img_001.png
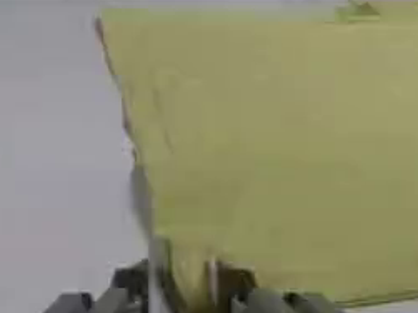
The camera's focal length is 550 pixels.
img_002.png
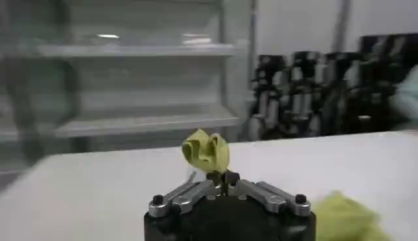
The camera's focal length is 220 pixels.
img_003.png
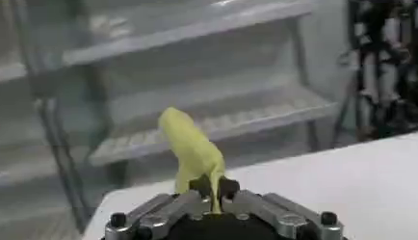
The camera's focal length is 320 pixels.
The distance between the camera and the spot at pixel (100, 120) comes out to 140.9 cm.
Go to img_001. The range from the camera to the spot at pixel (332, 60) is 50.3 cm.
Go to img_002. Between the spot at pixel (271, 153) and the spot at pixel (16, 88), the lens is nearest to the spot at pixel (271, 153).
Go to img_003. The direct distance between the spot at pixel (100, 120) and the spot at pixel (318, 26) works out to 102.4 cm.
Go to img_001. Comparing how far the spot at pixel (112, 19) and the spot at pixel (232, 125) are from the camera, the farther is the spot at pixel (112, 19).
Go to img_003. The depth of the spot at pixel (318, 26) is 133.2 cm.
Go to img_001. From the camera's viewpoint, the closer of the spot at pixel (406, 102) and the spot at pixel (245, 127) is the spot at pixel (245, 127).
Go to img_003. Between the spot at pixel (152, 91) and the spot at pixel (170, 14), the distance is 35.6 cm.
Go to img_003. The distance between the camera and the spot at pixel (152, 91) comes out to 145.3 cm.
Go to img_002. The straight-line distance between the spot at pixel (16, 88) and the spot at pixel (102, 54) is 34.1 cm.
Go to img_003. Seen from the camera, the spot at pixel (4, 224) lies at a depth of 137.7 cm.
